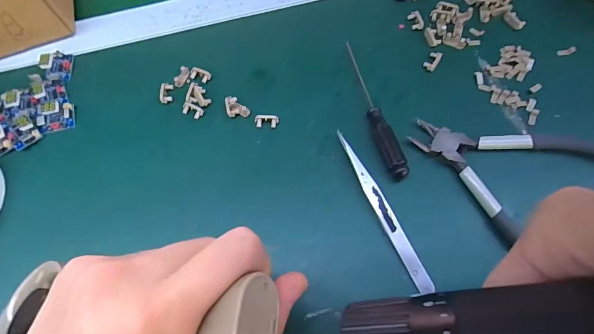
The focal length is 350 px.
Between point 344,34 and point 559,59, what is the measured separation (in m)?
0.18

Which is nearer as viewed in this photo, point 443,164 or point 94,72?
point 443,164

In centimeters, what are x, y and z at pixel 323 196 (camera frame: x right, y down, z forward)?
(2.0, 2.2, 26.7)

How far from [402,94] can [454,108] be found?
4.2 cm

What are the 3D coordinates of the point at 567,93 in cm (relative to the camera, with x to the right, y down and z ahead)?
(21.3, -5.8, 27.6)

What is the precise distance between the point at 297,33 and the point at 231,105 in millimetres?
96

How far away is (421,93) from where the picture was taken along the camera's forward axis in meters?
0.29

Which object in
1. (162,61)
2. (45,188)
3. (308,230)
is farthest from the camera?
(162,61)

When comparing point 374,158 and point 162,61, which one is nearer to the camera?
point 374,158

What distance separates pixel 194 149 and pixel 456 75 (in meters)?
0.23

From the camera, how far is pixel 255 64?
31.7 centimetres

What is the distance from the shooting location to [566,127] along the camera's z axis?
0.856ft

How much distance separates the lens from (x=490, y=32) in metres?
0.31

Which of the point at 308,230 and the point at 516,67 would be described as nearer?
the point at 308,230

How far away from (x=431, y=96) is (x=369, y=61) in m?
0.06

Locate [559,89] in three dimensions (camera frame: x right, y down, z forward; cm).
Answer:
(21.2, -6.3, 28.3)

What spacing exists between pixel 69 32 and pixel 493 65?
0.39 meters

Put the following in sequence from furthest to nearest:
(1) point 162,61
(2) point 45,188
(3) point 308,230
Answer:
(1) point 162,61
(2) point 45,188
(3) point 308,230

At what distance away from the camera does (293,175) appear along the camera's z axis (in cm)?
27.8

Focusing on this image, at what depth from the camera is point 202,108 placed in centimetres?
30.1

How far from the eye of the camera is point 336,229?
0.838ft

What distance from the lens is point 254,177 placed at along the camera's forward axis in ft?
0.93

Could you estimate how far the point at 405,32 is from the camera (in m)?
0.32
